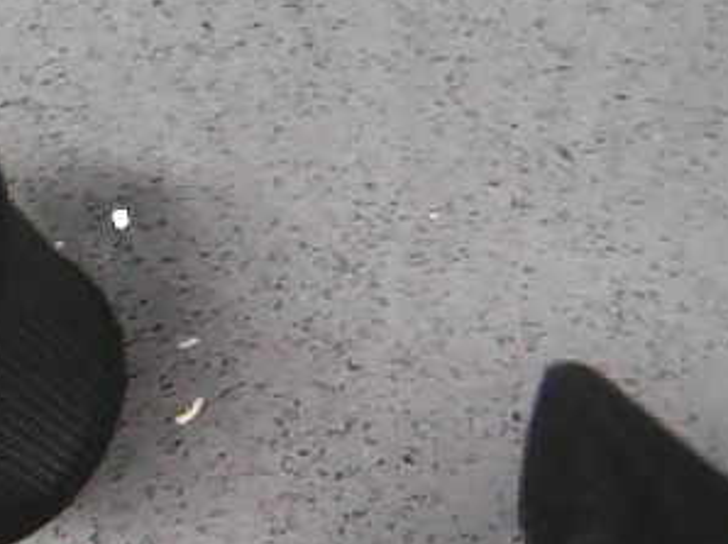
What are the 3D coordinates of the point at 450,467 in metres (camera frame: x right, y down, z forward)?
(0.020, 0.045, 0.287)

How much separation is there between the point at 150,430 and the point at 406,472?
0.063 meters

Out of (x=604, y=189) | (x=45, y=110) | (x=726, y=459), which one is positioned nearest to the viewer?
(x=726, y=459)

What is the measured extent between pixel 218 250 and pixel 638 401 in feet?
0.356

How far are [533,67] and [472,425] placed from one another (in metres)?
0.098

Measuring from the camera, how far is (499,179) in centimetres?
31.1

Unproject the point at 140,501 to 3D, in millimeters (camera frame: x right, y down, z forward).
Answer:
(-53, 54, 290)

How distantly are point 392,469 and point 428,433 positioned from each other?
1.2 centimetres

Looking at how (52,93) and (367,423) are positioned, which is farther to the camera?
(52,93)

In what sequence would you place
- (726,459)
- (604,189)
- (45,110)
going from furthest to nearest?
(45,110) > (604,189) > (726,459)

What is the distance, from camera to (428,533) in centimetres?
28.3

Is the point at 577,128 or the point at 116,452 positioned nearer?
the point at 116,452

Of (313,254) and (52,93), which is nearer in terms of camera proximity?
(313,254)

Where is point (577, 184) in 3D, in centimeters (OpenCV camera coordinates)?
(5.4, -2.3, 30.9)

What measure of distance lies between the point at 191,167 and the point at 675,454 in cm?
23.6

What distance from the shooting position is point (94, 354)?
0.913ft

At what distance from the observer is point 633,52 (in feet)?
1.052

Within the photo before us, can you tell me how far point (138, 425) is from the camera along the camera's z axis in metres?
0.296

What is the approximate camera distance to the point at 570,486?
0.343 ft

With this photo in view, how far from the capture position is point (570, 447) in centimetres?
10.3

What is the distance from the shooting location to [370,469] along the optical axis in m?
0.289

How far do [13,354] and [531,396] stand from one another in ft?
0.410

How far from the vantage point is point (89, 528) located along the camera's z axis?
288mm
